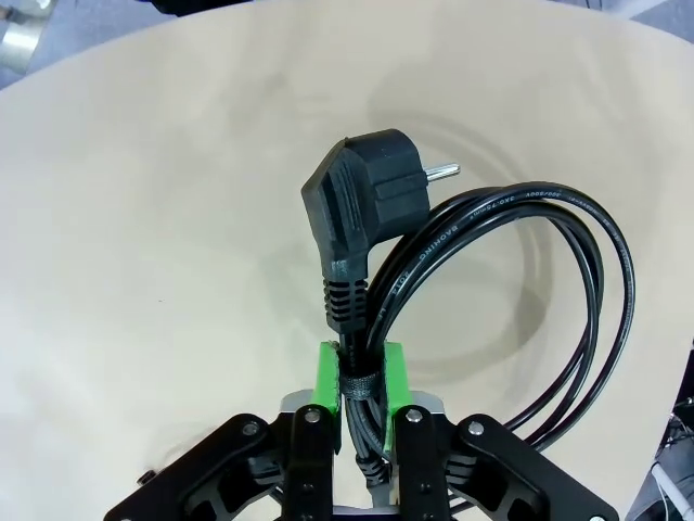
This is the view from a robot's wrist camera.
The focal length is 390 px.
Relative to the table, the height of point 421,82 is 0.0 cm.
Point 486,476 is 14.2 cm above the table.
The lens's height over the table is 21.3 cm.
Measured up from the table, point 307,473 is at 14.8 cm.
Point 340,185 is 9.1 cm above the table.
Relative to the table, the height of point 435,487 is 15.2 cm.
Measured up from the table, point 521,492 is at 15.2 cm.
